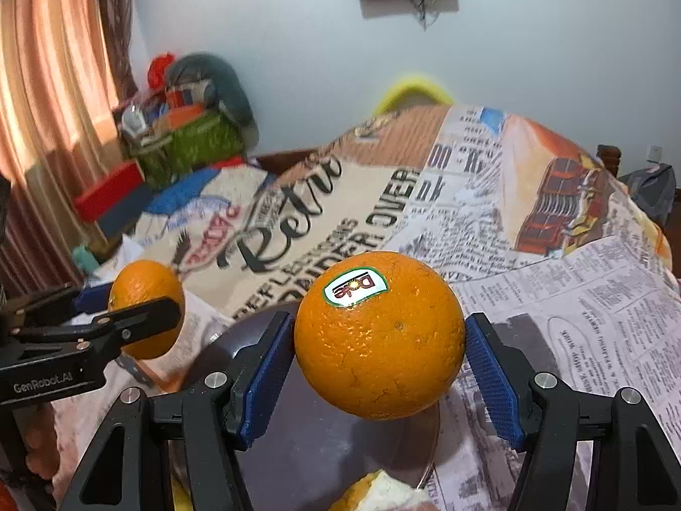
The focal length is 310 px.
How long is the sticker at pixel [360, 284], as best you can tell? No need to be exact. Answer in a sentence. The physical length of the sticker at pixel [360, 284] comes to roughly 20 mm.
